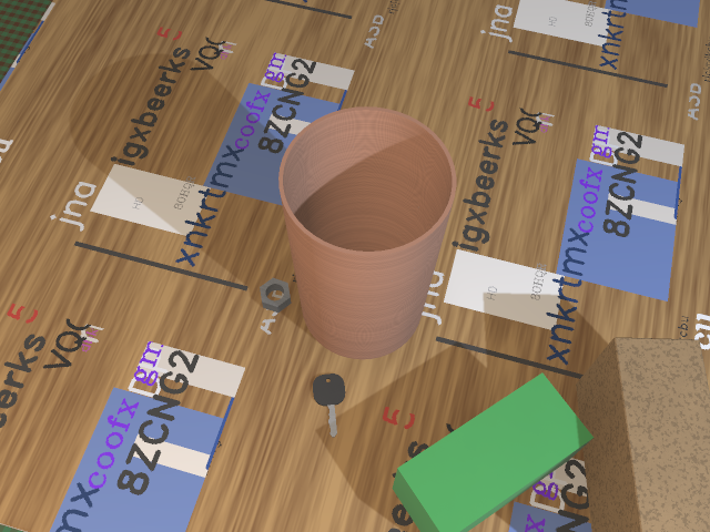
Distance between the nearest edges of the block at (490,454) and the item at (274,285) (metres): 0.18 m
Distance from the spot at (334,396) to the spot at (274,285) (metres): 0.12 m
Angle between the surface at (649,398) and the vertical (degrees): 90 deg
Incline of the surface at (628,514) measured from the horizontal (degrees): 90 deg
